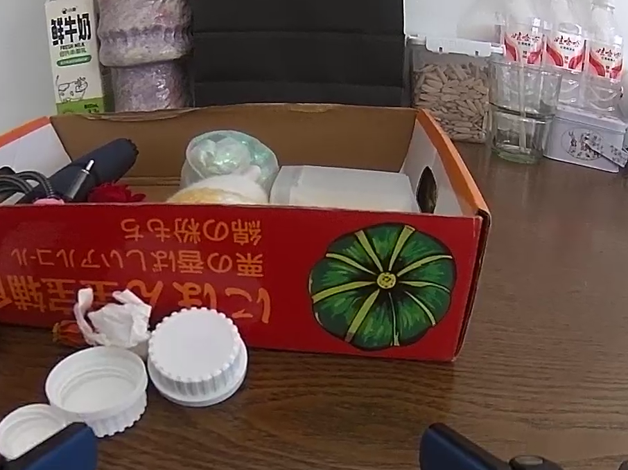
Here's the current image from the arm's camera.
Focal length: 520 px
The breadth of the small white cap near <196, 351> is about 4 cm.
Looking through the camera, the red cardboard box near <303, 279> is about 21 cm away.
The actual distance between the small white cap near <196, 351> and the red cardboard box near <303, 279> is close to 5 cm.
